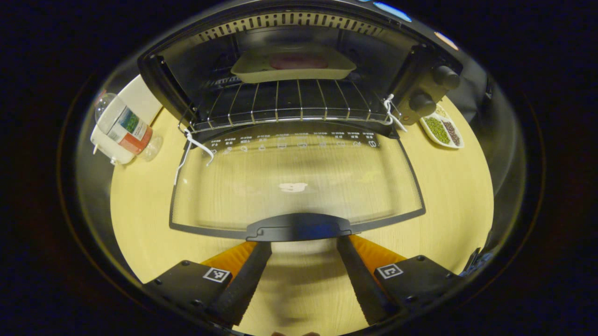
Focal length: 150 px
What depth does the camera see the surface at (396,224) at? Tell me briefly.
I'd estimate 5.8 inches.
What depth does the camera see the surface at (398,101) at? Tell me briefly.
I'd estimate 5.3 inches.
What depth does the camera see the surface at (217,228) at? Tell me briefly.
I'd estimate 5.6 inches.
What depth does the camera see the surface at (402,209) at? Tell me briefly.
I'd estimate 6.0 inches.
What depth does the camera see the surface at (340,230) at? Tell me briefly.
I'd estimate 4.4 inches.
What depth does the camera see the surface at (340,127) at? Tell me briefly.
I'd estimate 7.8 inches.
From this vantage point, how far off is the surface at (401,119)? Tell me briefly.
6.6 inches.
